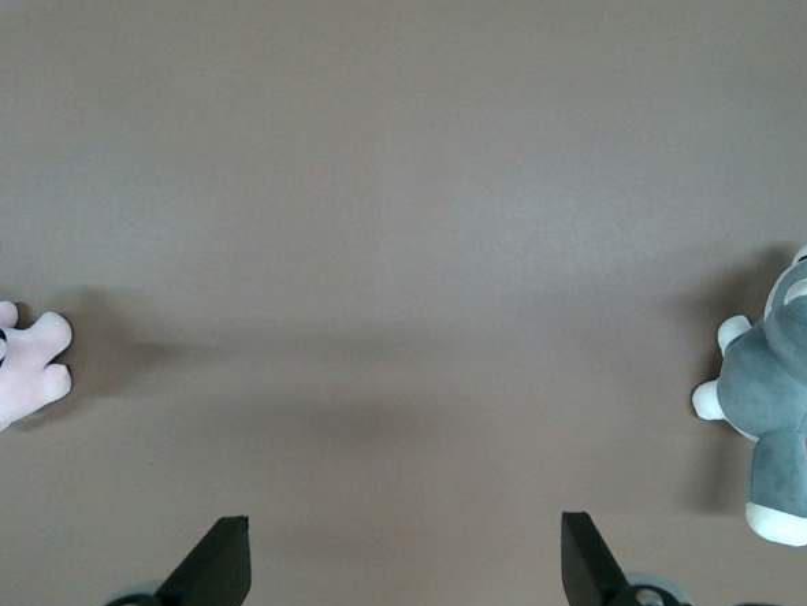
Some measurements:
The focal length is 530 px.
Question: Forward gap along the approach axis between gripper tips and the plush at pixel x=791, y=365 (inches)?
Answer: It's 11.1 in.

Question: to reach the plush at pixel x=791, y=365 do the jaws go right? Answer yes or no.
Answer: yes

